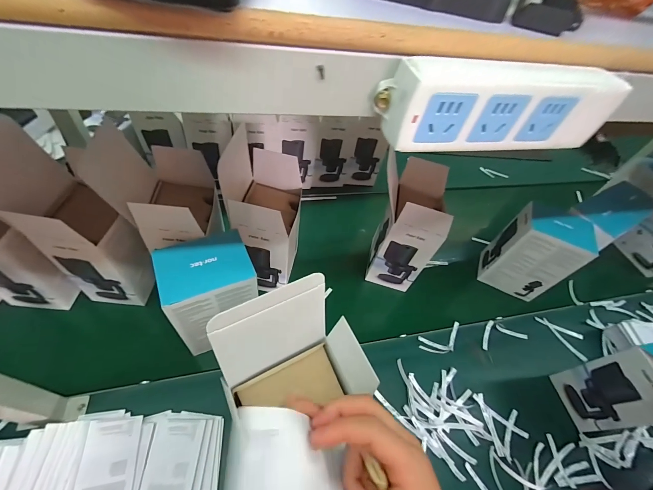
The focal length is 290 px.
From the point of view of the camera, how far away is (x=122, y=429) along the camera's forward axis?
19.65 inches

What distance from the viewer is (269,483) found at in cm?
17.9

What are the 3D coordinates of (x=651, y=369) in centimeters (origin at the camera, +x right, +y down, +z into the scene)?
(54.0, 20.7, 48.3)

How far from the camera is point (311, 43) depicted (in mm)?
163

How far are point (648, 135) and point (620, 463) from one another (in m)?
1.282

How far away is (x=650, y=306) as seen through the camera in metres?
0.857

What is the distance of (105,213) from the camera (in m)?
0.577

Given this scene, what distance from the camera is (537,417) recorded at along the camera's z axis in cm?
62.4

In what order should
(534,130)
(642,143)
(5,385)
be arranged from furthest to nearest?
(642,143), (5,385), (534,130)

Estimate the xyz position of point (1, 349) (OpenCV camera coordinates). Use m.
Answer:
(-0.755, 0.242, 0.675)

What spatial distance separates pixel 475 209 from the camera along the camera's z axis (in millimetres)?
1841

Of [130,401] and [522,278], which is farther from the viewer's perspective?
[522,278]

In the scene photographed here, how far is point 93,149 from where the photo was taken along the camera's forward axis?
1.480 ft

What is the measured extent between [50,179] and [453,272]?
103.5 cm

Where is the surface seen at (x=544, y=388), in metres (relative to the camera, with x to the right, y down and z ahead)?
(0.509, 0.335, 0.677)

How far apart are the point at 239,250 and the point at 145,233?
0.172 m

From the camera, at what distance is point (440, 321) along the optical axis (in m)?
1.024

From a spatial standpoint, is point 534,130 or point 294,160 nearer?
point 534,130

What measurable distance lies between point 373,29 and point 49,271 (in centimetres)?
73.8

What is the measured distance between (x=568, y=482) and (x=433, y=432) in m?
0.267

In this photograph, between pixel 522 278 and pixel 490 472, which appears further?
pixel 522 278

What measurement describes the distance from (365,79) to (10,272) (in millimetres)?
701

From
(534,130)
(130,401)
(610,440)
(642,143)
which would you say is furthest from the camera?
(642,143)
